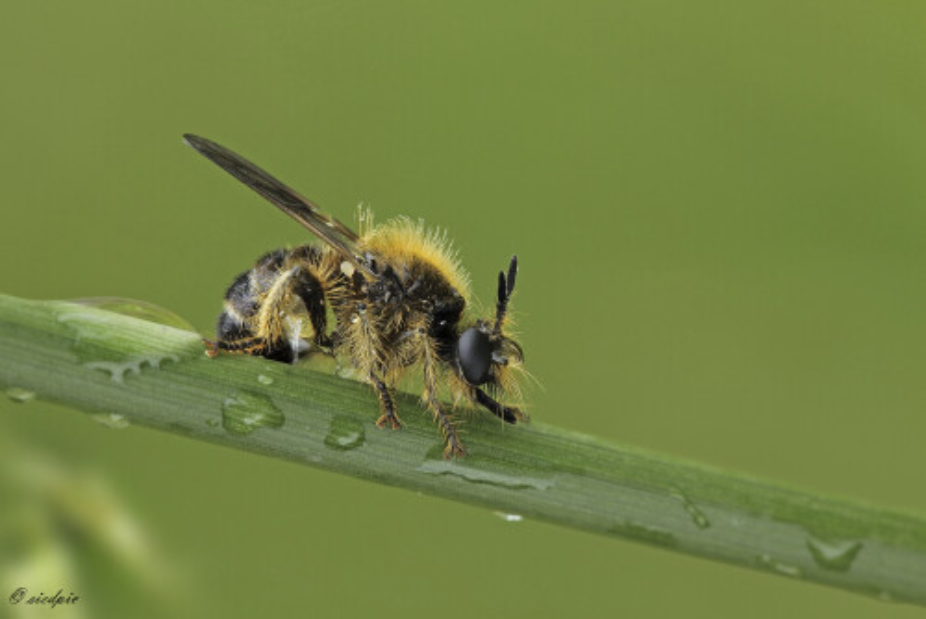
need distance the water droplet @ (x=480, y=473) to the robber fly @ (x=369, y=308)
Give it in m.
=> Around 0.017 m
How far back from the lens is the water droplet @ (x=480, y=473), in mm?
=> Around 61 mm
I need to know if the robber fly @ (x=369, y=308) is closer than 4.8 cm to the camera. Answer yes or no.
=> No
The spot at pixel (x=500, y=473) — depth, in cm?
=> Around 6.1 cm
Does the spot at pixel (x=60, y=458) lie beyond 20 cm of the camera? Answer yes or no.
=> No
